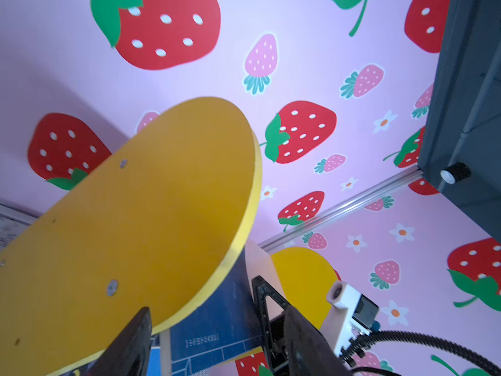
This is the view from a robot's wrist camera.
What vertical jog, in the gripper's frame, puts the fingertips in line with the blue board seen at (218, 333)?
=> down: 112mm
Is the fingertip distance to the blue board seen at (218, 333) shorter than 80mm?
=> no
